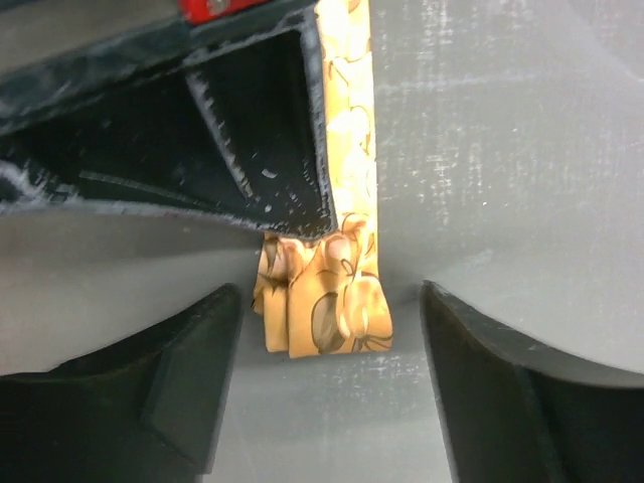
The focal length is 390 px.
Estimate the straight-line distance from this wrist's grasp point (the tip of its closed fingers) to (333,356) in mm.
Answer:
30

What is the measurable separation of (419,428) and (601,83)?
152 mm

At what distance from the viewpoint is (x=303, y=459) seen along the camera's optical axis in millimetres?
169

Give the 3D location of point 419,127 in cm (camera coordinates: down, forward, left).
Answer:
(-4.2, 14.3, -3.4)

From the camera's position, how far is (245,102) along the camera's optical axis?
8.3cm

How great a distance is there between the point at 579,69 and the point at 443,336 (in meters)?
0.108

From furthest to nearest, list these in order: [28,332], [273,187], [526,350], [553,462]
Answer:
[28,332] → [273,187] → [526,350] → [553,462]

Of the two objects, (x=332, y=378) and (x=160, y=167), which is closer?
(x=160, y=167)

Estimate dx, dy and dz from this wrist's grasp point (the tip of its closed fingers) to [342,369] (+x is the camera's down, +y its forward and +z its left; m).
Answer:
(0.033, 0.012, -0.005)

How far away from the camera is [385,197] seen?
14.8 centimetres

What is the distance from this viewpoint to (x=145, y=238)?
0.491 feet

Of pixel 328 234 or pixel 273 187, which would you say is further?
pixel 328 234

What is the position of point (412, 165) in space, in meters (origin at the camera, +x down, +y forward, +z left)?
(-0.028, 0.146, -0.031)

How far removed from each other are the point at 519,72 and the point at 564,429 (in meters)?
0.125

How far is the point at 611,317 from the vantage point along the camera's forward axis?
0.158 m

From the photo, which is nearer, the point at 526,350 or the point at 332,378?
the point at 526,350

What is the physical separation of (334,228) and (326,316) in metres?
0.030

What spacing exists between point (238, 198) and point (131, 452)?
0.062 meters

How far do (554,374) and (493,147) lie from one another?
98 millimetres

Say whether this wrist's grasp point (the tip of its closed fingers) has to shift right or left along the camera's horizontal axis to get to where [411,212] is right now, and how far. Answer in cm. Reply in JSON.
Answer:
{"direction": "right", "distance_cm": 3.1}

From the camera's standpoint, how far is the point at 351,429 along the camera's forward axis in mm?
166

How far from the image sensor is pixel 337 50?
13.3 cm

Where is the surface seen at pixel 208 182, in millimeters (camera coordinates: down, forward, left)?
(-15, 97, 29)

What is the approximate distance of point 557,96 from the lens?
142mm

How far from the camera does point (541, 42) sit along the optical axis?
138 millimetres

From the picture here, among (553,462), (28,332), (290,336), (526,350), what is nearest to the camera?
(553,462)

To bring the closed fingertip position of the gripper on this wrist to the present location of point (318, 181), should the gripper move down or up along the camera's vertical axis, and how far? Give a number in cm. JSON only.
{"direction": "up", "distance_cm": 3.6}
